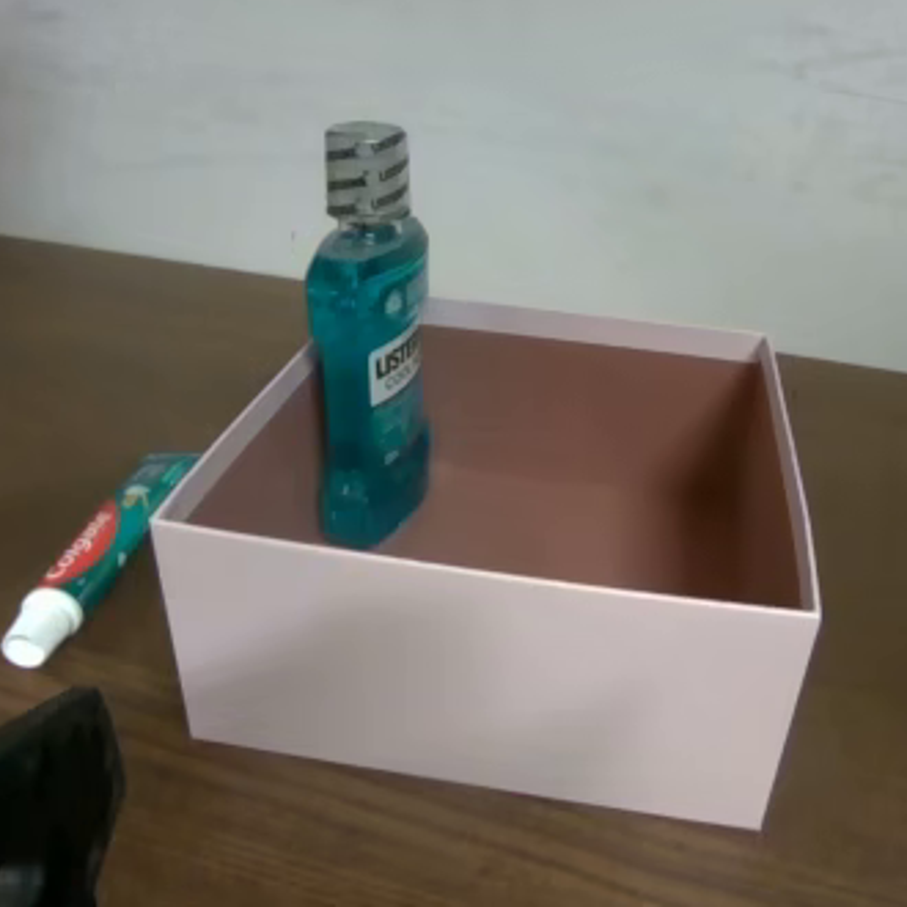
Q1. What direction, left or right, puts the gripper in line with the toothpaste tube at pixel (75, 586)?
A1. left

Q2. How far in the gripper's pointing direction does the teal mouthwash bottle at pixel (369, 265) lie beyond the fingertips (centimeters)? Number only.
A2. 25.3

Q3. what's the side-to-side gap from the fingers to the teal mouthwash bottle at pixel (369, 265)
In centimeters, please. Number only. Use signs: + is left.
A3. +6.8

Q4. Question for the scene: gripper goes 10 cm ahead in its facing direction — is the toothpaste tube at pixel (75, 586) still beyond it?
A4. Yes.

